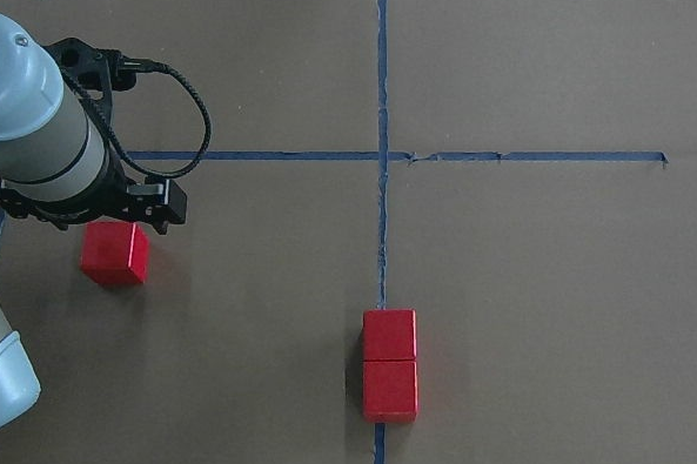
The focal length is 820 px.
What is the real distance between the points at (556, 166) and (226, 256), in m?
0.37
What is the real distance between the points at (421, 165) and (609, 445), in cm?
34.9
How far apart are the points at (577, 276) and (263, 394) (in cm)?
34.0
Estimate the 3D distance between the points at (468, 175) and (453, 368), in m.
0.21
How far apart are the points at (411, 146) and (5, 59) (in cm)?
49.1
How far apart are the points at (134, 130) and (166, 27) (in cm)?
14.0
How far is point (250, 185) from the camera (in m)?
0.89
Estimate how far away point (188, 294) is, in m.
0.84
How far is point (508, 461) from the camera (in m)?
0.79
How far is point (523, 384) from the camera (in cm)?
81.1
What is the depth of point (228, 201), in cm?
88.2
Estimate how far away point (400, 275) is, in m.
0.85
